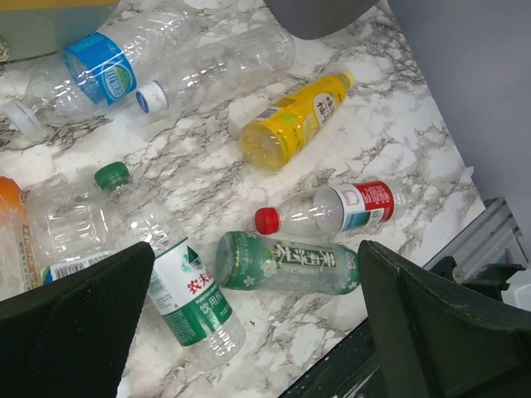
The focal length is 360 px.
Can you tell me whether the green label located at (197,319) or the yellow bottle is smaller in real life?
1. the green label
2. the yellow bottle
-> 1. the green label
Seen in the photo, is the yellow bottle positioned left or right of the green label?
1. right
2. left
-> 1. right
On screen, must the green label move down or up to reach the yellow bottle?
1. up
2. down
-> 1. up
